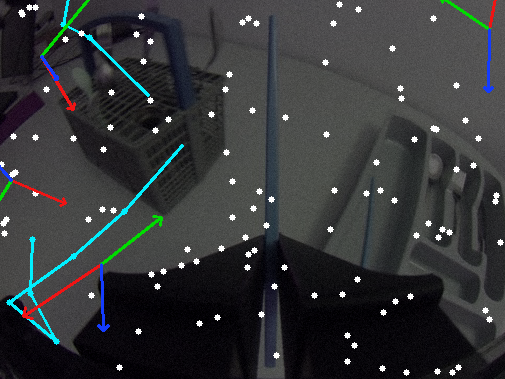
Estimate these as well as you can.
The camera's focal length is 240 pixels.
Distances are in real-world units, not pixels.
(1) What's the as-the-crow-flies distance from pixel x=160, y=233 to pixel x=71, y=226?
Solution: Best guess: 14.4cm.
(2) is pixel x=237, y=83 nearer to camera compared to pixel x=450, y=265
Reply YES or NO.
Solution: NO
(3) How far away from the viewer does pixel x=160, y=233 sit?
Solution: About 27.0cm.
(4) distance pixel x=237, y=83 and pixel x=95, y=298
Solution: About 47.8cm.
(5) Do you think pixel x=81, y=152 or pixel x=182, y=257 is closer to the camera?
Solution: The closer one is pixel x=182, y=257.
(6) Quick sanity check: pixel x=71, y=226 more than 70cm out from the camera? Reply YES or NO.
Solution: NO
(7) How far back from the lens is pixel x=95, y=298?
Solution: Maybe 21.1cm.
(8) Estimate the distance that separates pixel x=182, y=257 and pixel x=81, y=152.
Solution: About 28.6cm.
